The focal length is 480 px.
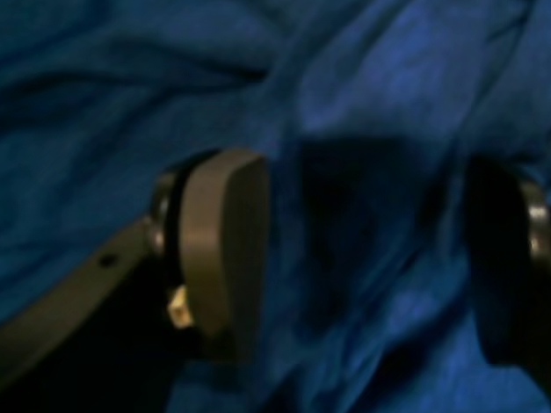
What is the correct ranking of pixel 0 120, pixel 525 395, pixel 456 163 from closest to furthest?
pixel 456 163 → pixel 525 395 → pixel 0 120

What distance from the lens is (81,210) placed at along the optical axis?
0.631 feet

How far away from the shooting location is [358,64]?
0.465ft

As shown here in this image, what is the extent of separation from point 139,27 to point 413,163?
0.104 meters

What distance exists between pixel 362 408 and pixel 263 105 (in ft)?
0.370

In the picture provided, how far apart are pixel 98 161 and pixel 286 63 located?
0.257ft

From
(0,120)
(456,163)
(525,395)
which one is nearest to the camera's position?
(456,163)

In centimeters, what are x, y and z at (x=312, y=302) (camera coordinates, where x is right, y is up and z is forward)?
(1.3, -3.4, 16.8)

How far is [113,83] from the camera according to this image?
0.588 feet

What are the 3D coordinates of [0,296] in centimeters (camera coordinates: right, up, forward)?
(-10.6, -3.6, 20.9)

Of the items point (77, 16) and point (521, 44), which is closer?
point (521, 44)

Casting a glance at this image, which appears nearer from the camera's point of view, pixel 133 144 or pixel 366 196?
pixel 366 196

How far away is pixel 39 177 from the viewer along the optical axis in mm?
194

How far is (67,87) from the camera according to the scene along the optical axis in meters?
0.183

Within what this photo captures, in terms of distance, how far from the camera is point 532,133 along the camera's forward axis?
0.133 metres

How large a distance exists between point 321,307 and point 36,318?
4.26 inches

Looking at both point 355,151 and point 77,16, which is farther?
point 77,16

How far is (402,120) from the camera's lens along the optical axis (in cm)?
13.0

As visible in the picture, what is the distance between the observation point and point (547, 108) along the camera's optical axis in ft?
0.431

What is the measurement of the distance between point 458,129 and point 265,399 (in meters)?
0.122

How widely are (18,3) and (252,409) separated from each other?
6.51 inches

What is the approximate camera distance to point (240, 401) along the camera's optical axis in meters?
0.190

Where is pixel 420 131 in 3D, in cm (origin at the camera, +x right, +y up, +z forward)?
(4.0, 2.1, 12.9)
